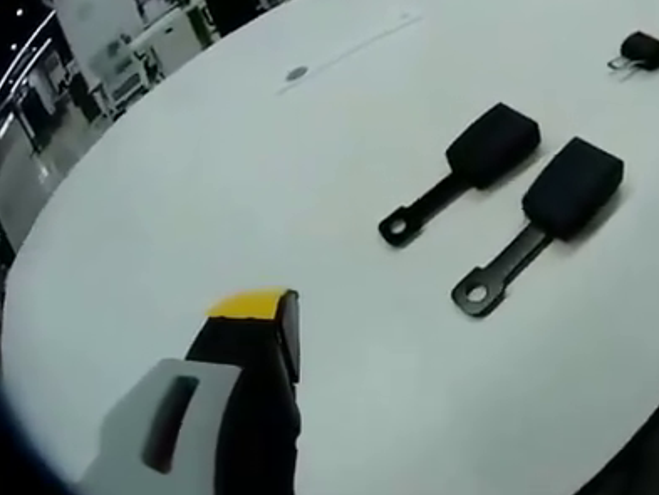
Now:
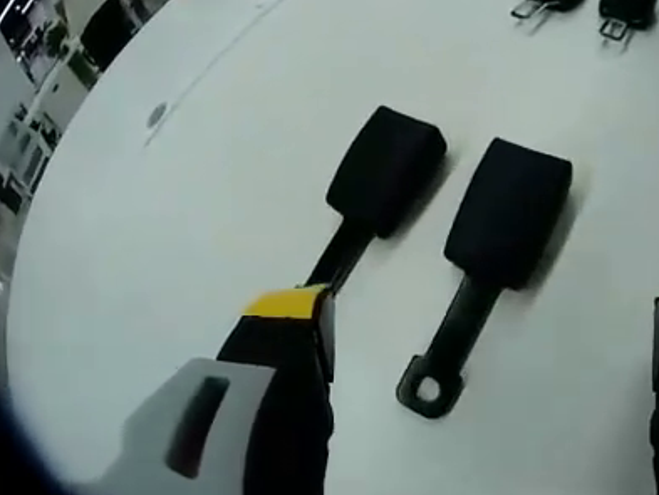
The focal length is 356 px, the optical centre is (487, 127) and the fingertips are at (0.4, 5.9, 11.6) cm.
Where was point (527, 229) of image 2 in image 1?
[584, 194]
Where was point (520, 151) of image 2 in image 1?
[590, 148]
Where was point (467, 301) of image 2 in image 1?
[526, 240]
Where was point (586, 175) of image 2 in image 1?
[635, 178]
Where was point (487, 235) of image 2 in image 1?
[552, 198]
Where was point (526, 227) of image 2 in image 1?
[584, 193]
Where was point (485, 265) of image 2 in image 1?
[546, 219]
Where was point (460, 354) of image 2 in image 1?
[510, 275]
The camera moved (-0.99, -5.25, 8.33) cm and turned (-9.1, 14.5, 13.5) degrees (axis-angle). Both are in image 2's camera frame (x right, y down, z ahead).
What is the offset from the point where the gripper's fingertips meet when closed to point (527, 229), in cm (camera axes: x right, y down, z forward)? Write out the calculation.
Match in image 1: (584, 194)
Lens distortion: small
Without the rotation = (584, 194) rotated by (9.1, -14.5, -13.5) degrees = (497, 123)
Disparity in y = 123 - 229 = -106 px
Pixels from centre = 123 - 127 = -4 px
Depth = (focal length × move down - pixels from centre × move ahead) / disparity = (356 × (-5.25) - (-4) × 8.33) / (-106) = (-1869 - (-33.32)) / (-106) = -1835.68 / (-106) = 17.3 cm
Right of the camera = (x - centre x) × depth / focal length = (527 - 487) × 17.3 / 356 = 1.9 cm
Down from the camera = (y - centre y) × depth / focal length = (229 - 127) × 17.3 / 356 = 5.0 cm
From the fingertips = (right, down, depth) - fingertips = (1.9, 5.0, 17.3) - (0.4, 5.9, 11.6) = (1.5, -0.9, 5.7) cm
Is that point where the fingertips would close? no
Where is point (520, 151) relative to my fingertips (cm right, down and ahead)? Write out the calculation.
Match in image 1: (590, 148)
Lens distortion: small
Without the rotation = (590, 148) rotated by (9.1, -14.5, -13.5) degrees = (494, 78)
Disparity in y = 78 - 151 = -73 px
Pixels from centre = 78 - 127 = -49 px
Depth = (focal length × move down - pixels from centre × move ahead) / disparity = (356 × (-5.25) - (-49) × 8.33) / (-73) = (-1869 - (-408.17)) / (-73) = -1460.83 / (-73) = 20.0 cm
Right of the camera = (x - centre x) × depth / focal length = (520 - 487) × 20.0 / 356 = 1.9 cm
Down from the camera = (y - centre y) × depth / focal length = (151 - 127) × 20.0 / 356 = 1.3 cm
From the fingertips = (right, down, depth) - fingertips = (1.9, 1.3, 20.0) - (0.4, 5.9, 11.6) = (1.5, -4.6, 8.4) cm
Is that point where the fingertips would close? no
